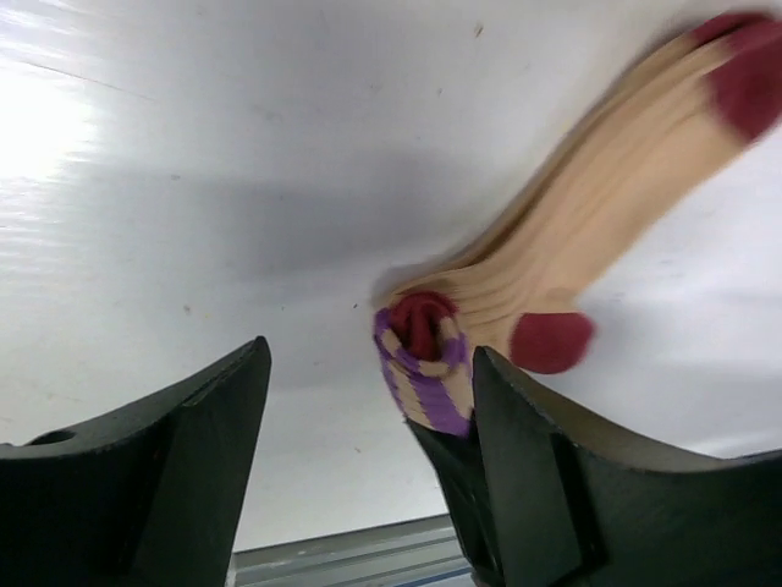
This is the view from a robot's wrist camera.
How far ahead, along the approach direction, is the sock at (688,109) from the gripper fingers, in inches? 4.3 in.
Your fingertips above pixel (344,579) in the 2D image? Yes.
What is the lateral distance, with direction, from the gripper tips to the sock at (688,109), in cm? Right: 13.2 cm.
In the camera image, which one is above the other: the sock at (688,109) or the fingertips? The sock at (688,109).
